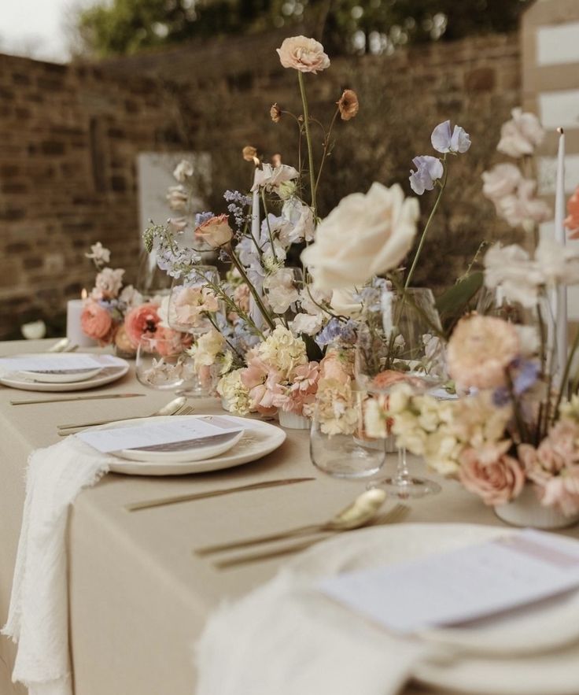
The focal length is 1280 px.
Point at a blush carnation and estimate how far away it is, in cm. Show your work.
Location: (482, 351)
Edge pixels: (459, 384), (503, 321)
Apparent size = √((503 − 459)² + (384 − 321)²) = 77 px
Physical size ≈ 6.9 cm
Distance from the camera = focal length × physical size ÷ apparent size = 1280 × 6.9 ÷ 77 = 114.7 cm
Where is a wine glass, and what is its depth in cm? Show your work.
Location: (399, 362)
Edge pixels: (400, 294), (403, 497)
Apparent size = √((403 − 400)² + (497 − 294)²) = 203 px
Physical size ≈ 21.2 cm
Distance from the camera = focal length × physical size ÷ apparent size = 1280 × 21.2 ÷ 203 = 133.7 cm
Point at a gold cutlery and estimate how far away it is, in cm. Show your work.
Location: (306, 544)
Edge pixels: (213, 566), (408, 509)
Apparent size = √((408 − 213)² + (566 − 509)²) = 203 px
Physical size ≈ 18.4 cm
Distance from the camera = focal length × physical size ÷ apparent size = 1280 × 18.4 ÷ 203 = 116.0 cm
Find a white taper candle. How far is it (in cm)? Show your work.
Location: (562, 241)
Edge pixels: (559, 127), (562, 387)
Apparent size = √((562 − 559)² + (387 − 127)²) = 260 px
Physical size ≈ 29.7 cm
Distance from the camera = focal length × physical size ÷ apparent size = 1280 × 29.7 ÷ 260 = 146.2 cm
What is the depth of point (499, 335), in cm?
113.7
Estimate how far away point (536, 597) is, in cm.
101.2
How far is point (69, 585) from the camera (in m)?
1.373
